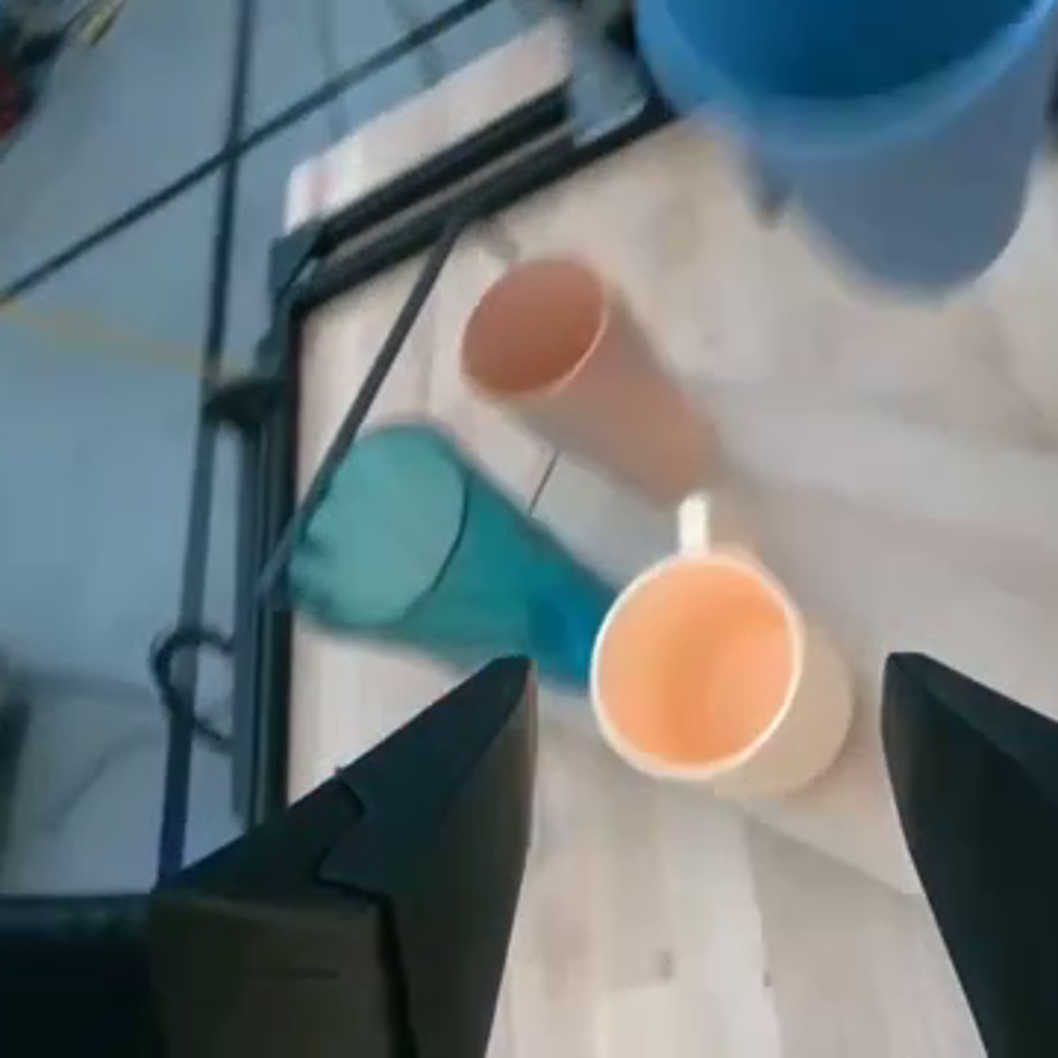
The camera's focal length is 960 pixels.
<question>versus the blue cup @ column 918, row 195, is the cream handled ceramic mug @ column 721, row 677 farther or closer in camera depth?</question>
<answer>farther</answer>
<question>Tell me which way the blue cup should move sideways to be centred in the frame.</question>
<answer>left</answer>
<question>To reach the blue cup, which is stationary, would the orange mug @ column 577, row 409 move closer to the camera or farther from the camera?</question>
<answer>closer</answer>
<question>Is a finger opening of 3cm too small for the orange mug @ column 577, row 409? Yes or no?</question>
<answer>yes</answer>
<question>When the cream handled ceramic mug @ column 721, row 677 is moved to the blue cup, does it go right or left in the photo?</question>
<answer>right</answer>
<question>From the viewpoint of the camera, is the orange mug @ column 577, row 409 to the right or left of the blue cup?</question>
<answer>left</answer>
